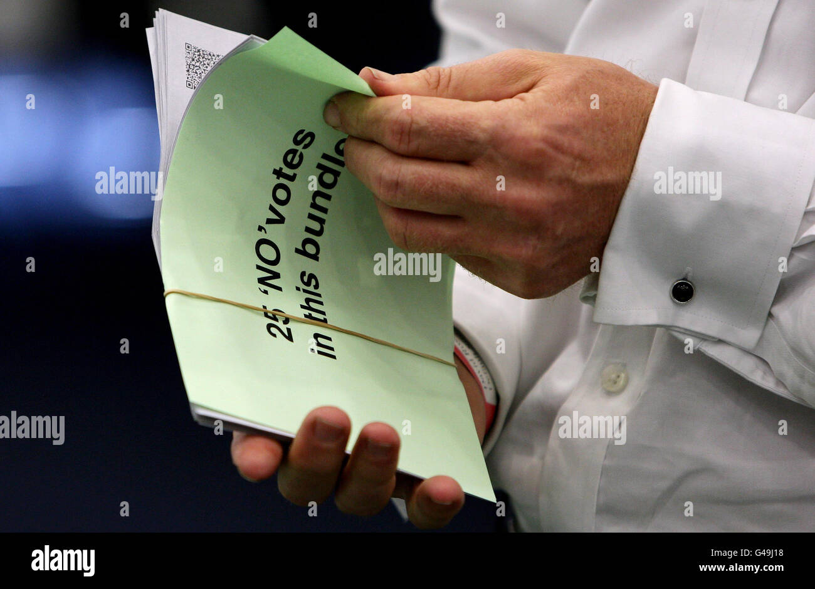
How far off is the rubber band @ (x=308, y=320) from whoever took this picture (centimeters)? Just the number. 37.7
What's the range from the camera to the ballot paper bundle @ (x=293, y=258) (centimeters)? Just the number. 38.7
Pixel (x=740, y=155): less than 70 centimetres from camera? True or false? True.
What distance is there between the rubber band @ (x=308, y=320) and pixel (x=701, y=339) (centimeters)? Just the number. 16.0
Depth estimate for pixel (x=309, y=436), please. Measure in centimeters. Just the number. 34.1
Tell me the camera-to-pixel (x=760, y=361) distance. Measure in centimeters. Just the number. 38.4
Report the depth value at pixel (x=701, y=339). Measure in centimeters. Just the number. 38.9
